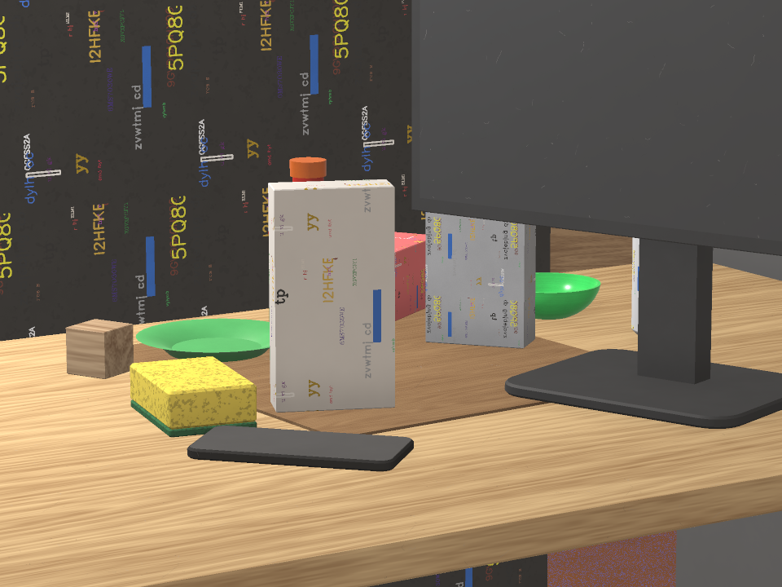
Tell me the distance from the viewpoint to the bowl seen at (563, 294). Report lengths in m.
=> About 2.60 m
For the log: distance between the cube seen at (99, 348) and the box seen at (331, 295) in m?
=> About 0.24 m
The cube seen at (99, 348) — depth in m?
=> About 2.39 m
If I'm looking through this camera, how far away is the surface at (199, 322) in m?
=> About 2.54 m
